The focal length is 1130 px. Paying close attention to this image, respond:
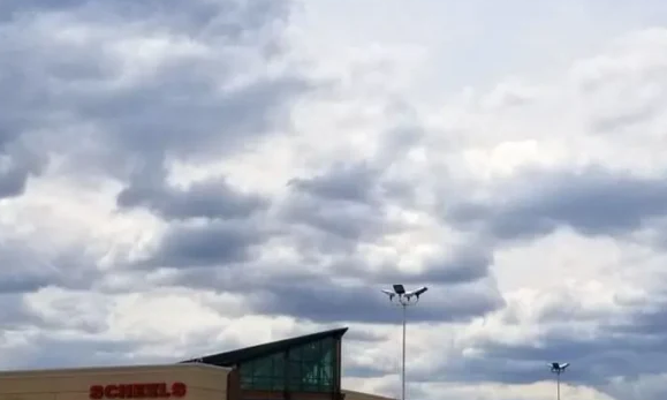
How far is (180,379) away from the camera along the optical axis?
77.6 metres

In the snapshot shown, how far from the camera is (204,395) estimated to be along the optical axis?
78284 millimetres

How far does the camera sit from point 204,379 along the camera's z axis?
78.4 meters

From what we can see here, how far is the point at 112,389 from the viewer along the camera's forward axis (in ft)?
261
